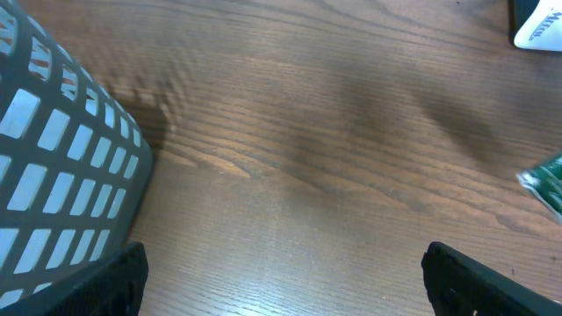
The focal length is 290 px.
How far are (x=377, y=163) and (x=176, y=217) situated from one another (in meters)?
0.216

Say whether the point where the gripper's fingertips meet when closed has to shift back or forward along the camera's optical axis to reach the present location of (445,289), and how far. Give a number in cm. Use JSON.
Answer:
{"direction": "back", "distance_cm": 1.7}

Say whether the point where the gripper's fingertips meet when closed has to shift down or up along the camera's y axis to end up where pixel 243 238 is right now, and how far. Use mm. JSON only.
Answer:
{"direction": "down", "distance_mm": 45}

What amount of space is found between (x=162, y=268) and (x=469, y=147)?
1.095ft

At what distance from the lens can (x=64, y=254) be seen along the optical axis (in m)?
0.199

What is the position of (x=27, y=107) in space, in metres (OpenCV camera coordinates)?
(-0.135, -0.027, 0.149)

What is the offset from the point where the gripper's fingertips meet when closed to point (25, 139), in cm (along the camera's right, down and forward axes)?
(-13.7, -4.4, 5.6)

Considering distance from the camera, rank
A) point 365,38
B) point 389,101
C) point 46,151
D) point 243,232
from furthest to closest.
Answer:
point 365,38 → point 389,101 → point 243,232 → point 46,151

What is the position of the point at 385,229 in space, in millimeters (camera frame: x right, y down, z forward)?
(99, 68, 275)

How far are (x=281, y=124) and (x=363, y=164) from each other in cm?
9.8

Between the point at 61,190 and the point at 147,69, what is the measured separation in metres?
0.219

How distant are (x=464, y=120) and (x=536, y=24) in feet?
0.384

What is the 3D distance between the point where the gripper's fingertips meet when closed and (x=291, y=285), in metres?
0.193

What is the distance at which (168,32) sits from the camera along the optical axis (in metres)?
0.368

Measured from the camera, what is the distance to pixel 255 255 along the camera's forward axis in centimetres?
27.8

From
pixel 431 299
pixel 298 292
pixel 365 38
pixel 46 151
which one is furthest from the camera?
pixel 365 38

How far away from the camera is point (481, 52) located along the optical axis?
321mm

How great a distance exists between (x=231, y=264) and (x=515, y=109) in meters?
0.335

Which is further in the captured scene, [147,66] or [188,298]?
[147,66]

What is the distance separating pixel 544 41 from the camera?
0.989ft

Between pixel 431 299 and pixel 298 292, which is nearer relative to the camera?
pixel 431 299

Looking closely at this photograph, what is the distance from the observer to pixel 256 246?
28.1 centimetres

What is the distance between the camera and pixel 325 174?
296 millimetres

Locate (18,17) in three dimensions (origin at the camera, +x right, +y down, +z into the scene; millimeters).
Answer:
(-139, -74, 148)

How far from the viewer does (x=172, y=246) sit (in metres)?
0.288

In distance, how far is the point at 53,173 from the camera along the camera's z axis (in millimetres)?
173

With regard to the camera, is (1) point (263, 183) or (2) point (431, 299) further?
(1) point (263, 183)
